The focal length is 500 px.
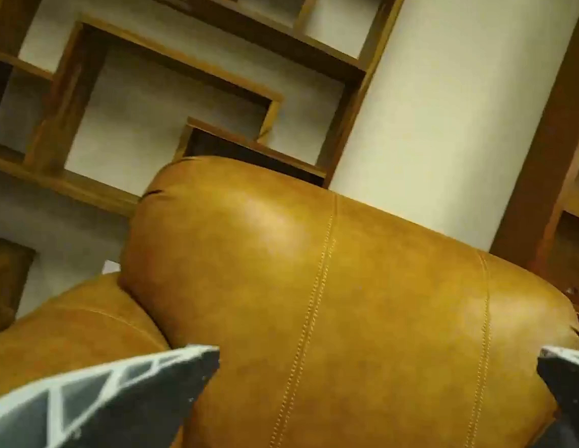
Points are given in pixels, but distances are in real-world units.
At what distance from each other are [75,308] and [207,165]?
0.29 meters

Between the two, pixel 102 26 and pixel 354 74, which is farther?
pixel 354 74

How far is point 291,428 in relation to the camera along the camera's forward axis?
64.8 cm

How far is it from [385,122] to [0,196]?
1366mm

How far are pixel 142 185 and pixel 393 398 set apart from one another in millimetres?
1309

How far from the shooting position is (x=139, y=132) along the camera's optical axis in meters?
1.73

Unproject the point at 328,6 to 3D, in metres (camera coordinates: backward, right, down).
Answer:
(-1.719, 0.126, -0.776)

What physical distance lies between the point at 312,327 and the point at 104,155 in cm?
128.7

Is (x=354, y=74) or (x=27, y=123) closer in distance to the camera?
(x=354, y=74)

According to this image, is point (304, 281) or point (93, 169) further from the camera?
point (93, 169)

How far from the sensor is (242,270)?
28.10 inches

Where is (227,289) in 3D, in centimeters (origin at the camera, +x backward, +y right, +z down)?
(-70.4, -8.8, 9.1)

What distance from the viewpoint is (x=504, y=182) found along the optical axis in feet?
6.05

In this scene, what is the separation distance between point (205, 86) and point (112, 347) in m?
1.29

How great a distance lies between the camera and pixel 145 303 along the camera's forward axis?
754 mm

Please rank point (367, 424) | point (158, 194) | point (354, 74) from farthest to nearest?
point (354, 74)
point (158, 194)
point (367, 424)

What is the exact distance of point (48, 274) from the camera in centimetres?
177.3

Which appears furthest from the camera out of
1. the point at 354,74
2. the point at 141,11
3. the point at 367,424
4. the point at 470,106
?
the point at 470,106

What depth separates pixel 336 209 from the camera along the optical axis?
2.627ft

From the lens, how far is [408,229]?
0.83m

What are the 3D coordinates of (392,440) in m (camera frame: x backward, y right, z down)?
(-0.665, 0.138, 0.304)

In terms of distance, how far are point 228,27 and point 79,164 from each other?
67.9 cm

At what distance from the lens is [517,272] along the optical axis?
2.826ft
